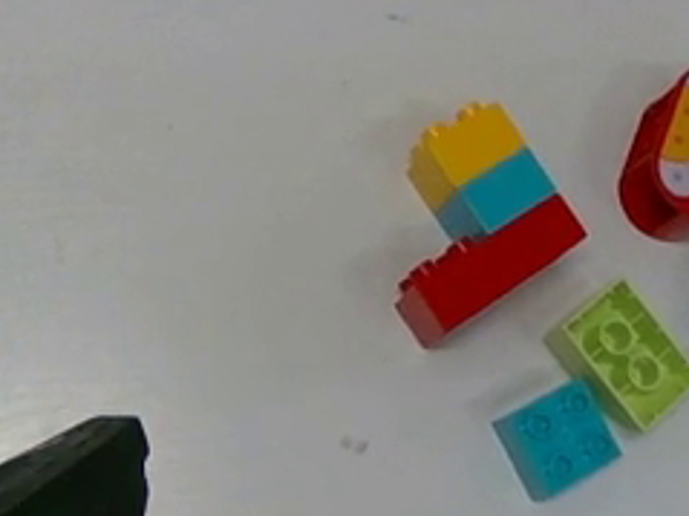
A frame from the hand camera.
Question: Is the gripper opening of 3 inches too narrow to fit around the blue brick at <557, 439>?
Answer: no

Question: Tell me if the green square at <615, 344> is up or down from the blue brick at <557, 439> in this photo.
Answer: up

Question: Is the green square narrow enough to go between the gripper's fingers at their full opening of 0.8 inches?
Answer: no

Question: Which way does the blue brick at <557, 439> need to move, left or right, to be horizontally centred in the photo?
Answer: left

